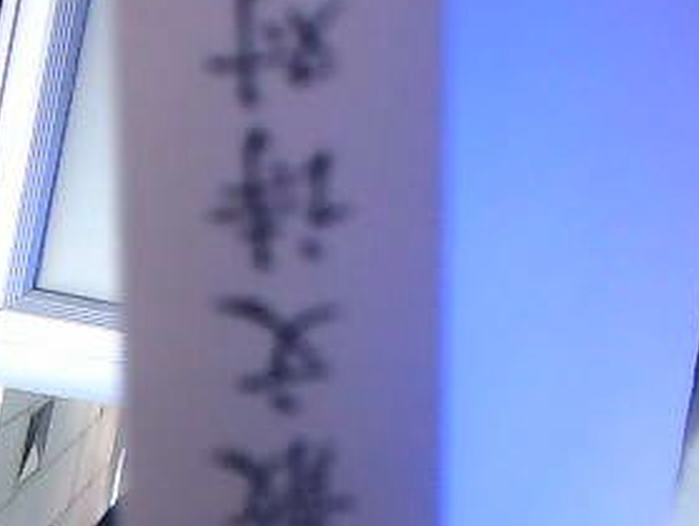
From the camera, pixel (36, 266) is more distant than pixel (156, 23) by seventy-one centimetres.
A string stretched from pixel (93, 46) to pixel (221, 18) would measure seventy-three centimetres.
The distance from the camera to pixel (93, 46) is seventy-seven centimetres.
